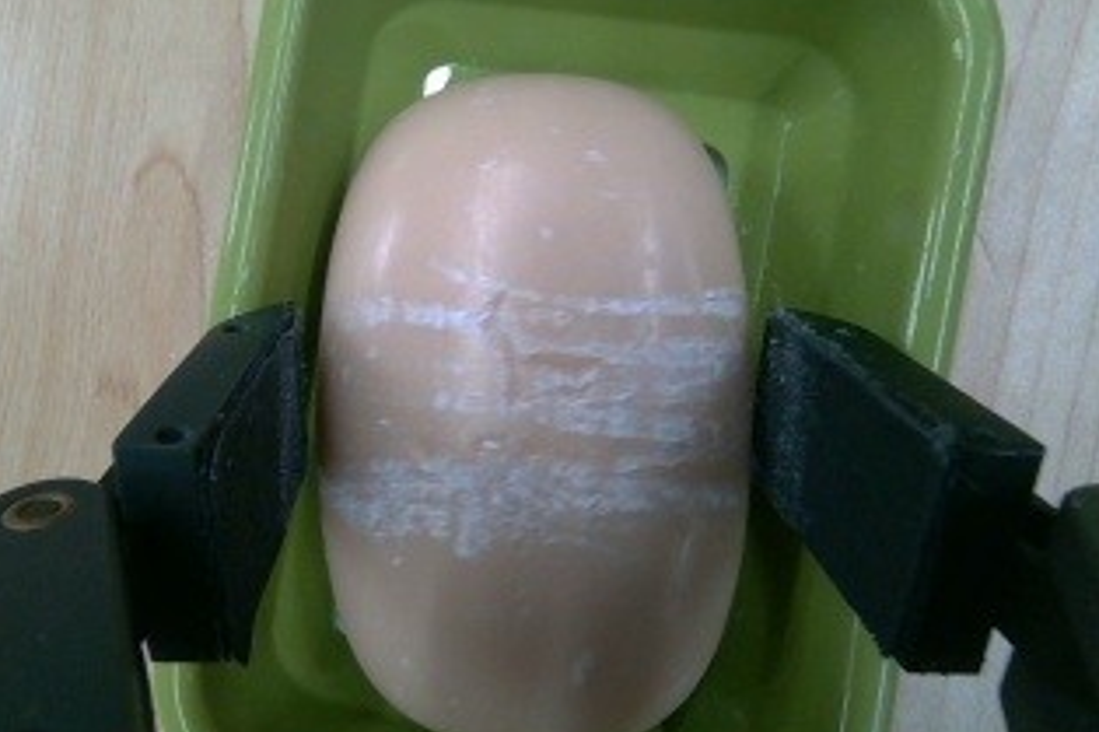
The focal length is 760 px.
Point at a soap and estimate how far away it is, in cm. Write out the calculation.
Position in the image: (533, 351)
Edges: (320, 413), (747, 413)
Span in pixels = 747 − 320 = 427 px
Physical span ≈ 4.8 cm
Depth = focal length × physical span / span in pixels = 760 × 4.8 / 427 = 8.5 cm
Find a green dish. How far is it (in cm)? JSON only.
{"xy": [813, 36], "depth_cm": 10.5}
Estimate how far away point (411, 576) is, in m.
0.083
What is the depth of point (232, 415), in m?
0.070
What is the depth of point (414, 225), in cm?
8.4
